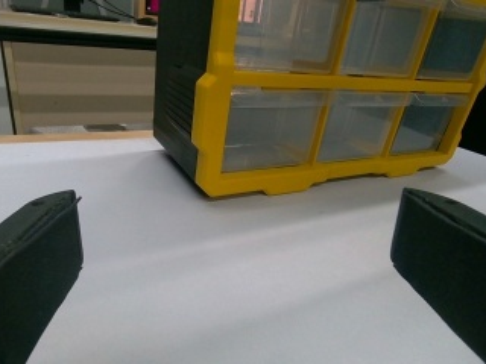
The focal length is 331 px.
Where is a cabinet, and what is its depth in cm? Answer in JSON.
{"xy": [334, 114], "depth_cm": 34.6}
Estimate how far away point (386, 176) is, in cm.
41.7
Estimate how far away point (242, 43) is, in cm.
26.6
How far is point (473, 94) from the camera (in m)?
0.416
